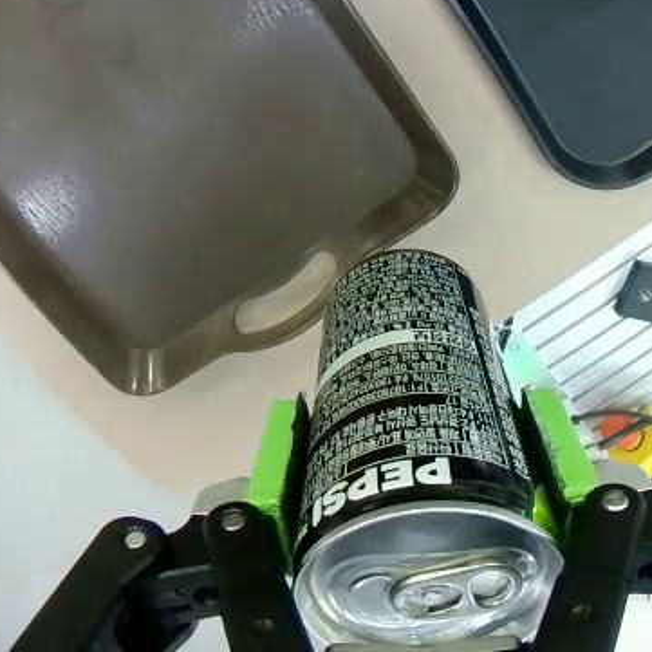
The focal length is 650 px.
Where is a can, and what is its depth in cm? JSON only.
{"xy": [419, 548], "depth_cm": 9.4}
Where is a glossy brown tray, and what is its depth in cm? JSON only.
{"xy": [150, 102], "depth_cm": 37.0}
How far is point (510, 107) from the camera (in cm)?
40.8
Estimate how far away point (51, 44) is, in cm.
34.3
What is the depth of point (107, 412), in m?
0.466
